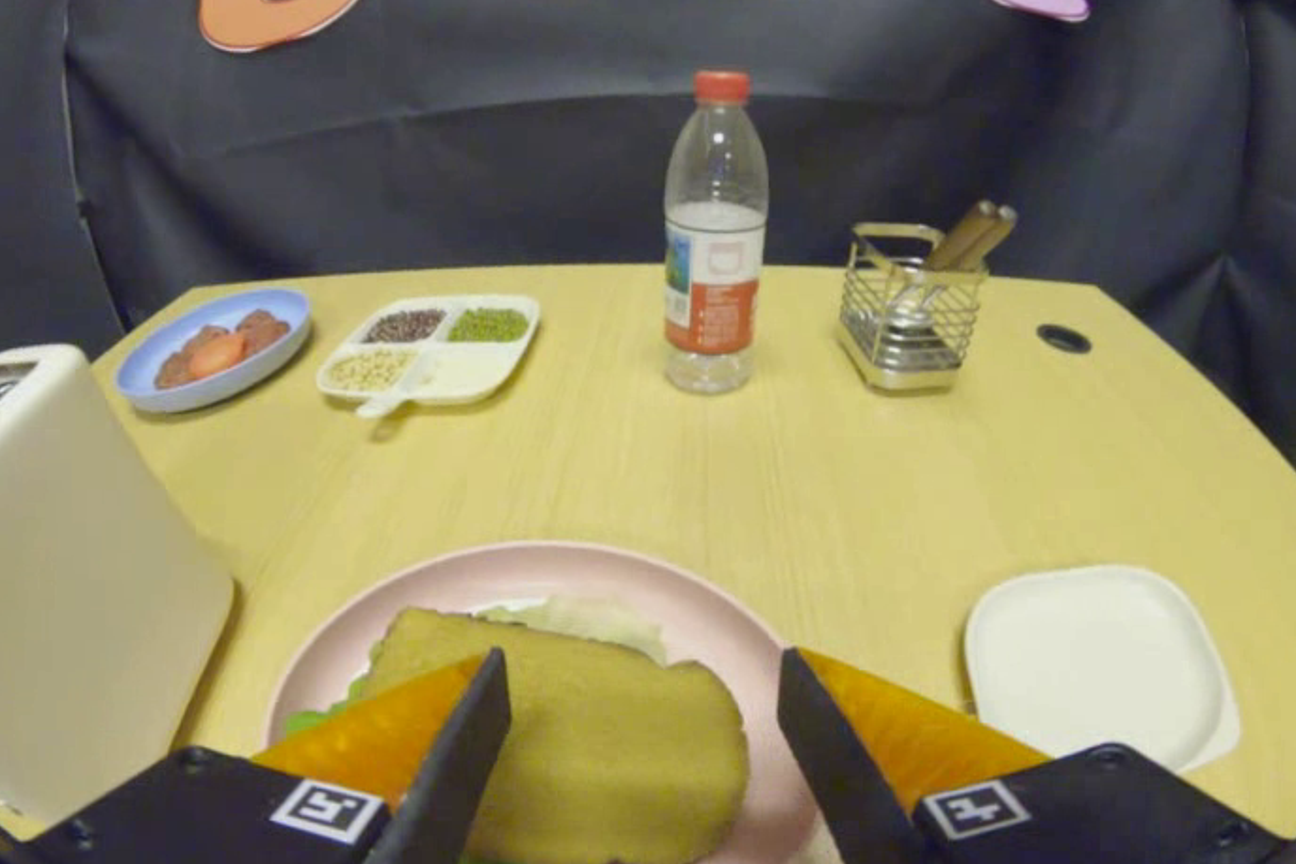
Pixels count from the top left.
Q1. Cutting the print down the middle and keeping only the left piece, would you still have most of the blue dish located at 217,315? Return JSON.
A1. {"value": "yes"}

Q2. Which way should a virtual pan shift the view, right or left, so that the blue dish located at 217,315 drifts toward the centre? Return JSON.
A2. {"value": "left"}

